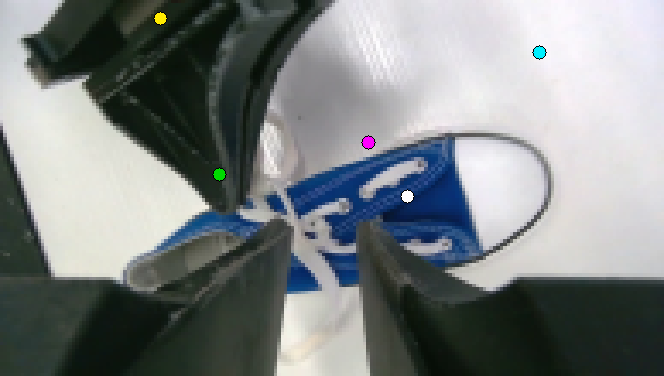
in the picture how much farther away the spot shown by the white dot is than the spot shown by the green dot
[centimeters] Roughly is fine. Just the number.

3

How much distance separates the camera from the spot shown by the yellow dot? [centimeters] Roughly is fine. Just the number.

10

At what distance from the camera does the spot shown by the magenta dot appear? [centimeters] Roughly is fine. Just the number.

24

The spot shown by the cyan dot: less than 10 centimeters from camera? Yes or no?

No

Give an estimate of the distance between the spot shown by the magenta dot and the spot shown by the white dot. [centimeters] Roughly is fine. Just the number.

6

